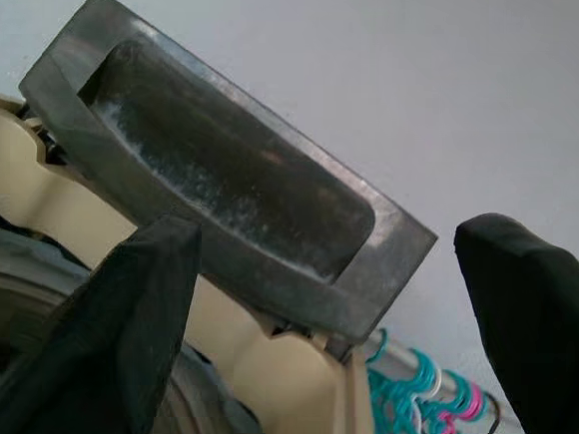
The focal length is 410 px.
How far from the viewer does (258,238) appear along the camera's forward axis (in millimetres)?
426

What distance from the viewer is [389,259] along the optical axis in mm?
408

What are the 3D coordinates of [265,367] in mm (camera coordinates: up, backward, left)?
(-146, -400, 23)

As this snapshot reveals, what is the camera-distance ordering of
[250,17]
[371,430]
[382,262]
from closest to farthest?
[371,430] < [382,262] < [250,17]

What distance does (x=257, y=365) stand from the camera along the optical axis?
1.323 feet

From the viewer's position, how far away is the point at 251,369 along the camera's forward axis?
1.330 ft

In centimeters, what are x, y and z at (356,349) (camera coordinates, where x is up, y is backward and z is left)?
(-14.1, -43.6, -7.2)

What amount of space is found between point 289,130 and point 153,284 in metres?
0.359

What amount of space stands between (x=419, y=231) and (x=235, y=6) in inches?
16.18

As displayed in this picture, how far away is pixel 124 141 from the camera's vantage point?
1.397 feet

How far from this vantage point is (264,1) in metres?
0.570

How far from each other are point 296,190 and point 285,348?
0.515ft

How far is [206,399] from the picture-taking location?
16.04 inches

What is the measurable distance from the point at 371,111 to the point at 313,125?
3.37 inches

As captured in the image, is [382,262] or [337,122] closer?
[382,262]

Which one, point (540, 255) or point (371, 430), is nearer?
point (540, 255)

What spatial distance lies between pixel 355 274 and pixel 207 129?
214mm

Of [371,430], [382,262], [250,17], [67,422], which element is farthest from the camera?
[250,17]

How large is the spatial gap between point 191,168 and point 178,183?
2.1cm

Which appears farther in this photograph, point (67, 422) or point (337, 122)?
point (337, 122)

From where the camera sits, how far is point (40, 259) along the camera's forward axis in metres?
0.419

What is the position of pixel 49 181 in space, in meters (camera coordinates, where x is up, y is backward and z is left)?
(0.036, -0.410, 0.239)

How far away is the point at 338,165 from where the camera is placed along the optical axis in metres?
0.413
